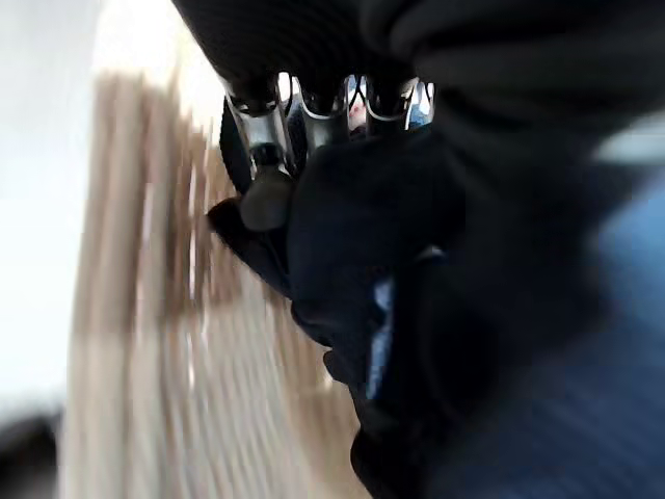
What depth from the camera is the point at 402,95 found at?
11.4 cm

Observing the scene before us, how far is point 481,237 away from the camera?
2.67 inches

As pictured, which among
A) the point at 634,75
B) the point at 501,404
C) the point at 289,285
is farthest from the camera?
the point at 289,285

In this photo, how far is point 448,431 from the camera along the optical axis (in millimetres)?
72

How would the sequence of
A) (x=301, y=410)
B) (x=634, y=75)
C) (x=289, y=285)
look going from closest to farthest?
(x=634, y=75) → (x=289, y=285) → (x=301, y=410)

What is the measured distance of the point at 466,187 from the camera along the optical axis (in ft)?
0.225

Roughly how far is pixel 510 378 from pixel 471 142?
0.152 ft

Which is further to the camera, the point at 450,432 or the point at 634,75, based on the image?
the point at 450,432

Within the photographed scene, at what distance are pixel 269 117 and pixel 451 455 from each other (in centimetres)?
11.4

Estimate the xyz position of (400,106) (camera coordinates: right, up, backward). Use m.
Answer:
(0.023, 0.060, -0.121)

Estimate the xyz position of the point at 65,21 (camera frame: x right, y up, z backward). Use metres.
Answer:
(-0.170, 0.154, -0.199)

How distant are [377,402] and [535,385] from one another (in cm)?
3.8

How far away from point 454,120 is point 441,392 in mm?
58

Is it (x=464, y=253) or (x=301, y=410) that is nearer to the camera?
(x=464, y=253)

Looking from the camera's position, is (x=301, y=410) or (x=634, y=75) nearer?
(x=634, y=75)

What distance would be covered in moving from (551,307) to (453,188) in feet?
0.102

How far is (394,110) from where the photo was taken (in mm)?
123

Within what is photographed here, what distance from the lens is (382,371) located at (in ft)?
0.276

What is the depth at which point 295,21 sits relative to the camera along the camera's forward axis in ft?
0.240

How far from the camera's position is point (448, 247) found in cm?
7.4

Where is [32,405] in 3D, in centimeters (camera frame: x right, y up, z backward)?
(-19.1, -8.6, -20.1)

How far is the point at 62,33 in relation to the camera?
0.198 m
